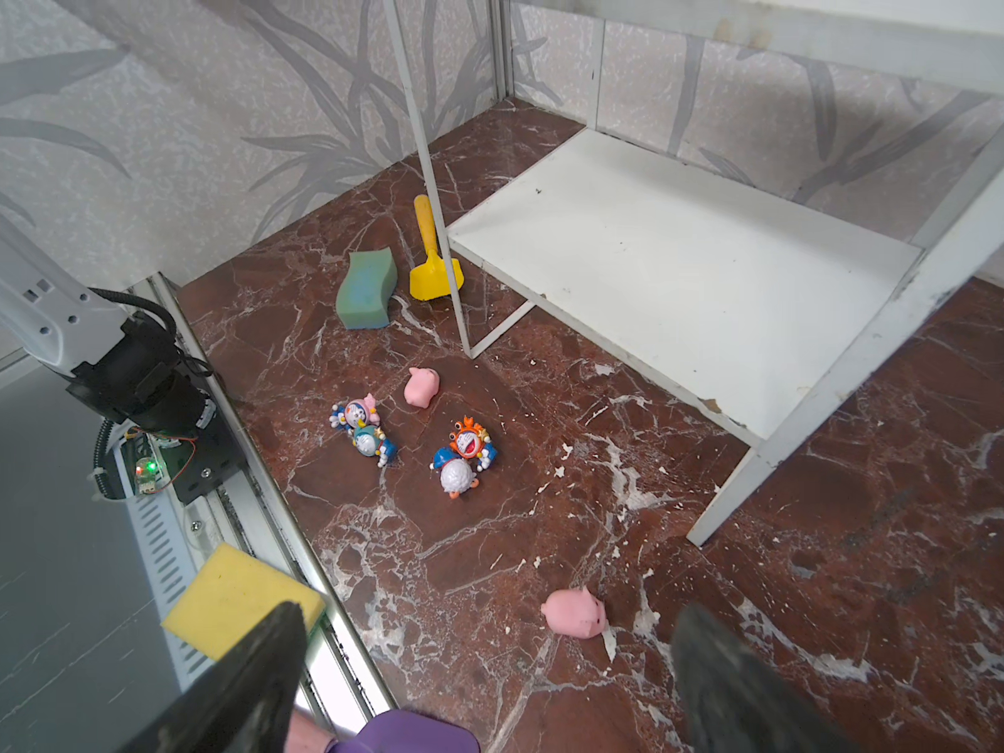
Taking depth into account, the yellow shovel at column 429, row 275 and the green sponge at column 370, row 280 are 0.08 m apart.
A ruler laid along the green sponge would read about 0.11 m.
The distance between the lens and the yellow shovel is 0.58 m.
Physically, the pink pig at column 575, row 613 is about 0.04 m in length.
